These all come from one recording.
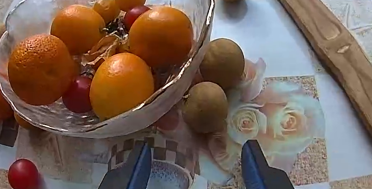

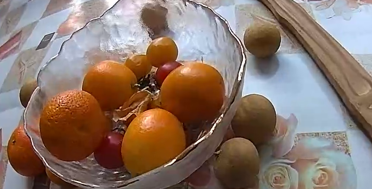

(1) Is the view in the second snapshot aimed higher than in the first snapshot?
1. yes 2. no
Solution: 1. yes
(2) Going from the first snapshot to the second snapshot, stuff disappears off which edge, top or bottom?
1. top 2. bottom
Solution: 2. bottom
